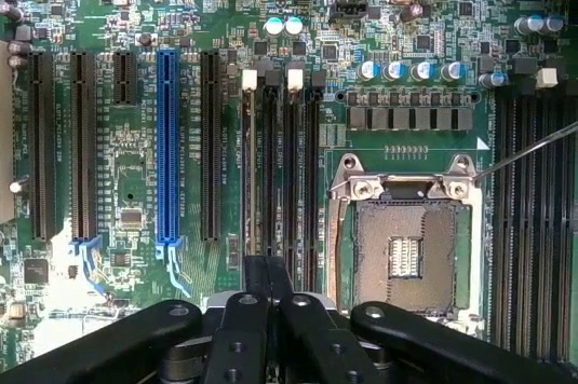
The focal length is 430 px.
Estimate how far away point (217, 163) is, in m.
0.206
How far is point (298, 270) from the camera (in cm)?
20.9
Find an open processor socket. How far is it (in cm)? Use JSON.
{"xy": [407, 254], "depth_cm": 20.9}
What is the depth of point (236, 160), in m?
0.209
